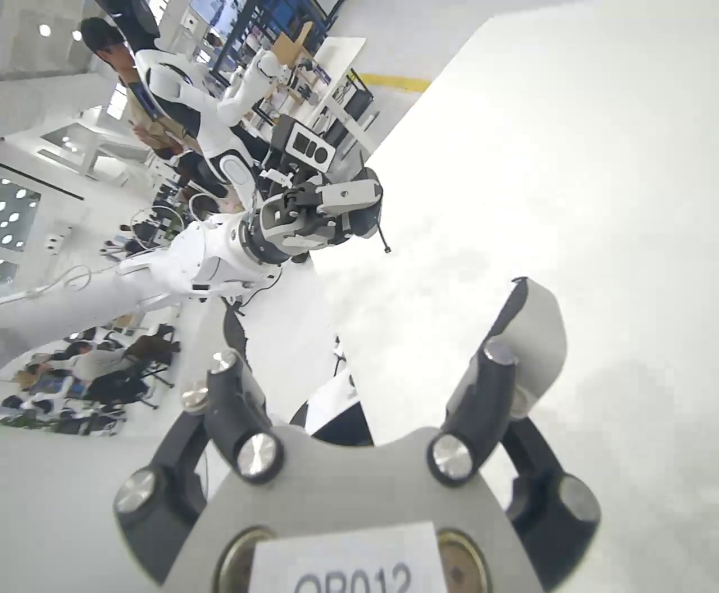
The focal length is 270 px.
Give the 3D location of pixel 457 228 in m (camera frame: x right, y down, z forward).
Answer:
(0.129, -0.077, 0.351)

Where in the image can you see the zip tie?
[384,238]

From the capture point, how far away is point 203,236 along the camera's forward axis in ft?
0.956

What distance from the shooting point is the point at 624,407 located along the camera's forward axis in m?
0.189

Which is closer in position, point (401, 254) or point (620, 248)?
point (620, 248)

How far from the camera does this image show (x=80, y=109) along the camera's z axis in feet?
13.152

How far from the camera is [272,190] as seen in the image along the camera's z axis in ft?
0.848

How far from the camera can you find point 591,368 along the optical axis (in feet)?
0.686

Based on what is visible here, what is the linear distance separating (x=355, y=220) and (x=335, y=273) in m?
0.287

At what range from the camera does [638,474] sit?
17.2 cm

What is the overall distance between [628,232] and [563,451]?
197mm

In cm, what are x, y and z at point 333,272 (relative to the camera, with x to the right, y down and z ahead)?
(-6.1, -2.3, 50.9)

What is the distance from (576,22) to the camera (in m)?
0.349

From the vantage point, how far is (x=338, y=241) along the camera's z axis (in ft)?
0.874

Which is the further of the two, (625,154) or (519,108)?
(519,108)

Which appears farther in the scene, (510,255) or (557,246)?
(510,255)

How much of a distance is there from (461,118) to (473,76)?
0.101 metres

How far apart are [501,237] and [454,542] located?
31.4 cm
